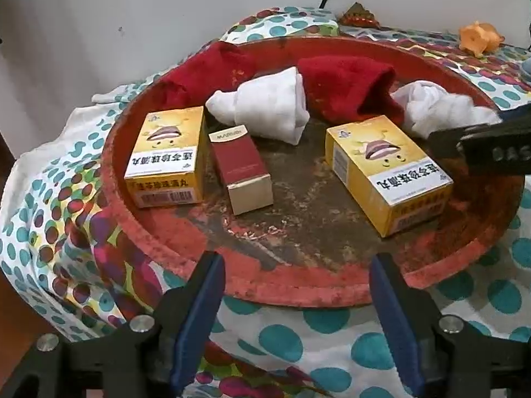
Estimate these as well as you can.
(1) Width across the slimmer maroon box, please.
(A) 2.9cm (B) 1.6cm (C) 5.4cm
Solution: A
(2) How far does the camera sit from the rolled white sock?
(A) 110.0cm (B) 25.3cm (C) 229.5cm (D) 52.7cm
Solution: B
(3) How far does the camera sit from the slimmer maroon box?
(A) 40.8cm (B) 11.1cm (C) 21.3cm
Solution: C
